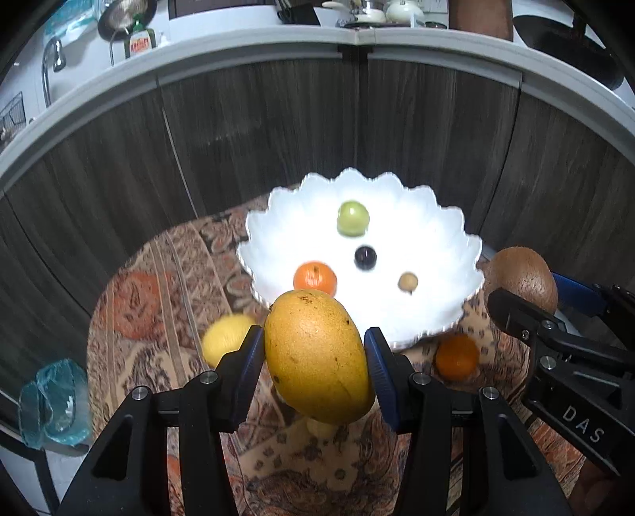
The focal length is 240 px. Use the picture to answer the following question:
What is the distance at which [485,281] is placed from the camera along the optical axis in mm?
126

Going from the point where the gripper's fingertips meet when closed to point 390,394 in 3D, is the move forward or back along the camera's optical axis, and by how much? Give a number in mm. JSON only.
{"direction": "back", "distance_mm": 59}

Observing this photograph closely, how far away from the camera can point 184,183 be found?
423 mm

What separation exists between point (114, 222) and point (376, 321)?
1.687 feet

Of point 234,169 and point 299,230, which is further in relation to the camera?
point 234,169

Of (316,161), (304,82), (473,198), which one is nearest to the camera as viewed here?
(473,198)

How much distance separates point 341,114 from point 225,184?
328mm

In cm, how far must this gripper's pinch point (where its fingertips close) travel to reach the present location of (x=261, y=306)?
16.3

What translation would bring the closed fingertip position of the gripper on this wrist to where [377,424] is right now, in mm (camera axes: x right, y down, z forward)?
(57, 107, 54)

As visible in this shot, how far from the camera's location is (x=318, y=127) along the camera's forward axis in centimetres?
50.9

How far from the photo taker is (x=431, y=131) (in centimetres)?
38.6

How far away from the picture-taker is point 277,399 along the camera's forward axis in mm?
206

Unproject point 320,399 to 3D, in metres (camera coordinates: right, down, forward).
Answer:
(0.003, 0.058, 0.099)

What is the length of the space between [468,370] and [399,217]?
24.3 centimetres

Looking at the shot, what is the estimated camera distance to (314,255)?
1.077 ft

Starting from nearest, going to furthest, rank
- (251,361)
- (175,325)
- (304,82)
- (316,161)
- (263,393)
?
(251,361), (263,393), (175,325), (304,82), (316,161)

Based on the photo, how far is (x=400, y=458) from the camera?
158mm

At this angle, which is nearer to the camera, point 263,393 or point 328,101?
point 263,393

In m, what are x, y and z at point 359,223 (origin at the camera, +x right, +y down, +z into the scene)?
(0.062, -0.064, 0.328)

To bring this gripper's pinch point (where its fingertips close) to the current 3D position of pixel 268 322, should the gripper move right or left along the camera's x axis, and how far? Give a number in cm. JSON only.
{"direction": "left", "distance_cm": 2.2}

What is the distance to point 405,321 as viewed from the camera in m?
0.246

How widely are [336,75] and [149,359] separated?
0.643 meters

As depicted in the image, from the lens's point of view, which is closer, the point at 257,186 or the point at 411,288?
the point at 411,288

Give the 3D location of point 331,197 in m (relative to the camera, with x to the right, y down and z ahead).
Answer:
(0.025, -0.111, 0.364)

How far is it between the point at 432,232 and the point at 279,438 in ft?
1.047

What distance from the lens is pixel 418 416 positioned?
0.194ft

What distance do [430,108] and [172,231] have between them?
54.3cm
